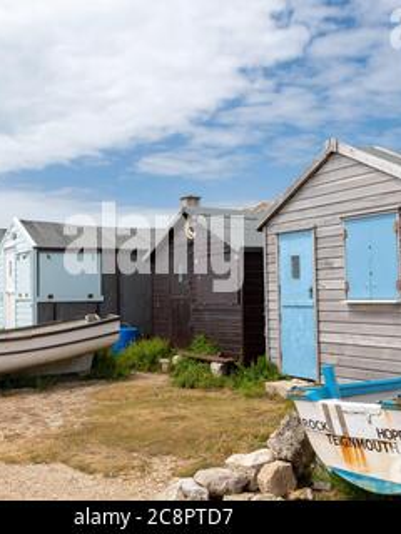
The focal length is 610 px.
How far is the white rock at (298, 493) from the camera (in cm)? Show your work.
Opposite edges: (286, 497), (314, 497)
True span ≈ 25.9 cm
Span in the image = 314 - 286 = 28 px
Distance = focal length * true span / span in the image = 610 * 25.9 / 28 = 564.2 cm
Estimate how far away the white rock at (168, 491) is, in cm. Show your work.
Opposite edges: (155, 497), (180, 497)
True span ≈ 23.9 cm
Span in the image = 180 - 155 = 25 px
Distance = focal length * true span / span in the image = 610 * 23.9 / 25 = 583.2 cm
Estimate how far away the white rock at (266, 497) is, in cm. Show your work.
Opposite edges: (250, 497), (283, 497)
True span ≈ 29.0 cm
Span in the image = 283 - 250 = 33 px
Distance = focal length * true span / span in the image = 610 * 29.0 / 33 = 536.1 cm
